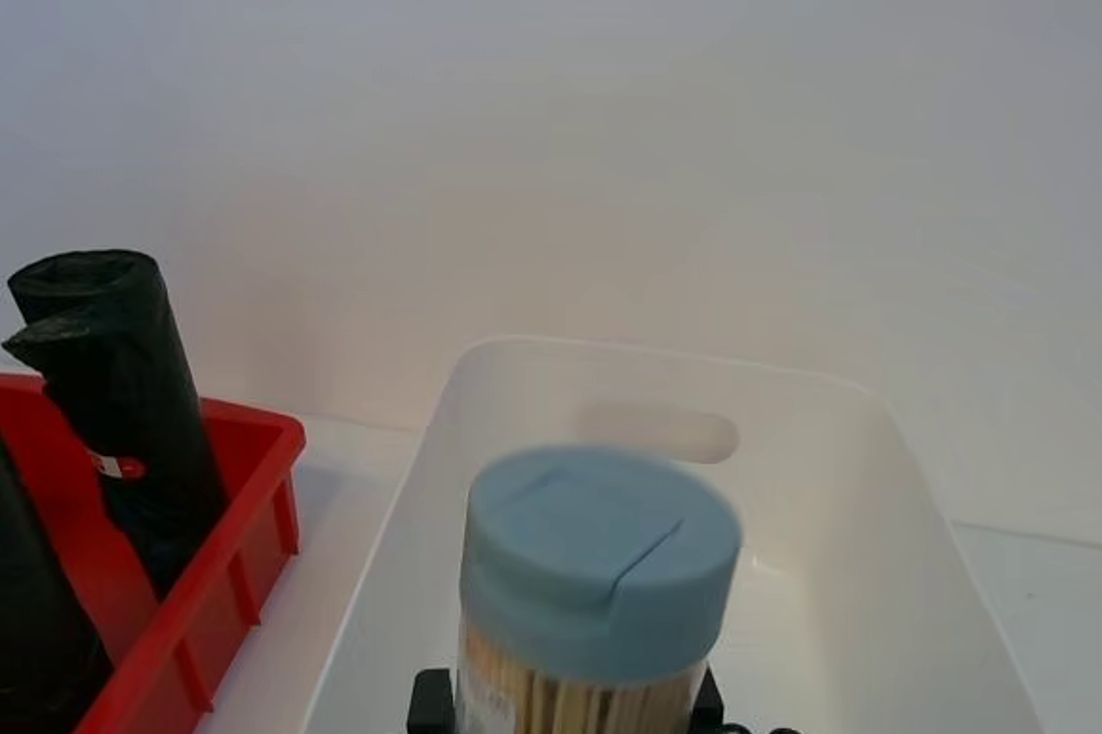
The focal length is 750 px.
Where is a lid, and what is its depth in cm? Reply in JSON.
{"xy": [600, 552], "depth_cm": 10.9}
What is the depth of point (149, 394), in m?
0.277
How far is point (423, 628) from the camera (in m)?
0.308
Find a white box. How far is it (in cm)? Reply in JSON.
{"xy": [859, 641], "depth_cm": 31.0}
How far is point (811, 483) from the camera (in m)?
0.358
